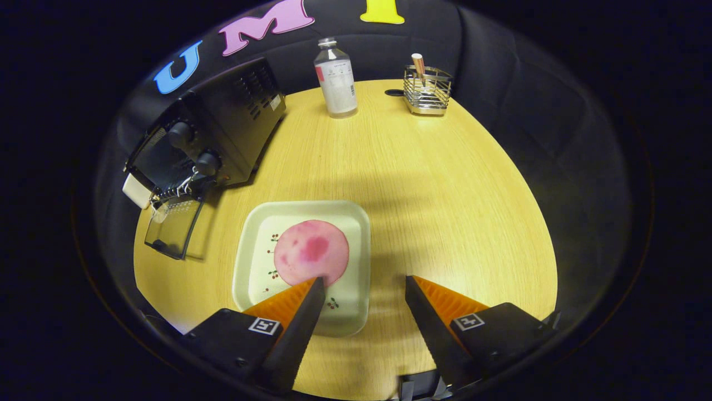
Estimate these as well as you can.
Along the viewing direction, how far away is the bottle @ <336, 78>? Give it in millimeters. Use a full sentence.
The distance from the camera to the bottle @ <336, 78> is 231mm.
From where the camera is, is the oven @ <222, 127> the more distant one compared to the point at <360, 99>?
no
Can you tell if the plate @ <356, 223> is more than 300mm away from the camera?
no
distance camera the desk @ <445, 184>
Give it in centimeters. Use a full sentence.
From where the picture was taken, the desk @ <445, 184> is about 20.2cm away.
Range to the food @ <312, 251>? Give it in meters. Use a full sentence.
The distance between the lens and the food @ <312, 251> is 0.183m.
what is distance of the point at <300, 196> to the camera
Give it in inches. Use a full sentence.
The point at <300, 196> has a depth from the camera of 8.8in.
